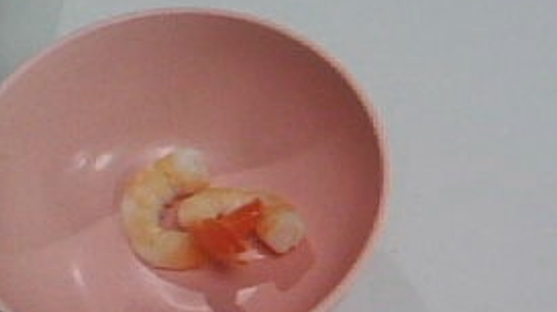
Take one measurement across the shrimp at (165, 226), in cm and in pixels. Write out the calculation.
Real size ≈ 4.1 cm
Edge pixels: (165, 156), (165, 268)
Size in pixels = 268 - 156 = 112 px
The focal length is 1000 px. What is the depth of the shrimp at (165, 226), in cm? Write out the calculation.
Distance = focal length × real size / size in pixels = 1000 × 4.1 / 112 = 36.6 cm
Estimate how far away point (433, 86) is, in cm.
40.7
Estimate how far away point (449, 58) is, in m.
0.415
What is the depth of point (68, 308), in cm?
33.1
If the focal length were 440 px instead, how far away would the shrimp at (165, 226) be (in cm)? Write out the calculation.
Distance = focal length × real size / size in pixels = 440 × 4.1 / 112 = 16.1 cm
